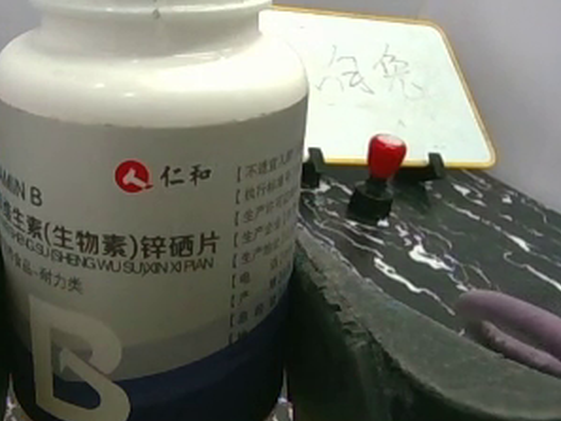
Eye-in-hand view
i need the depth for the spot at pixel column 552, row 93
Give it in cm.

approx. 89.9 cm

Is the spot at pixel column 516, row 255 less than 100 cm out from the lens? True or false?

true

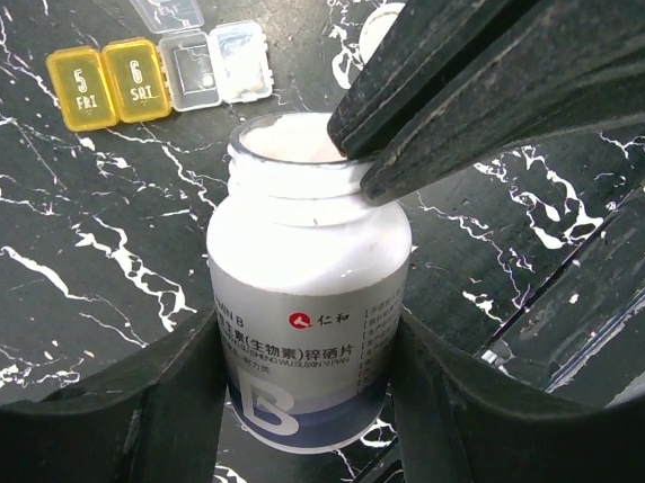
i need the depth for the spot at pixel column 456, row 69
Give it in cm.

approx. 6.8 cm

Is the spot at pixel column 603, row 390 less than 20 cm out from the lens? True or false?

false

